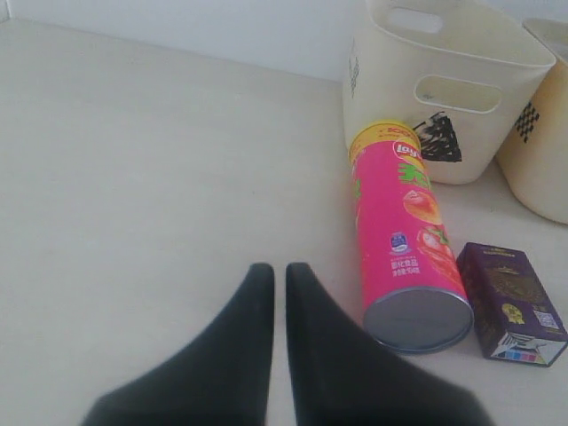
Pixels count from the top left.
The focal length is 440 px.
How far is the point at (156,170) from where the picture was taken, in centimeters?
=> About 41.9 centimeters.
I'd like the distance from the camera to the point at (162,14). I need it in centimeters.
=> About 62.9 centimeters.
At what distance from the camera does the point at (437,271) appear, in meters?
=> About 0.279 meters.
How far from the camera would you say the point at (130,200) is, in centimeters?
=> About 38.0 centimeters.
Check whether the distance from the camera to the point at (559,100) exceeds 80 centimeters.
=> Nope.
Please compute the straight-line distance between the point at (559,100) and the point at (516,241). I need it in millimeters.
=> About 144 millimeters.
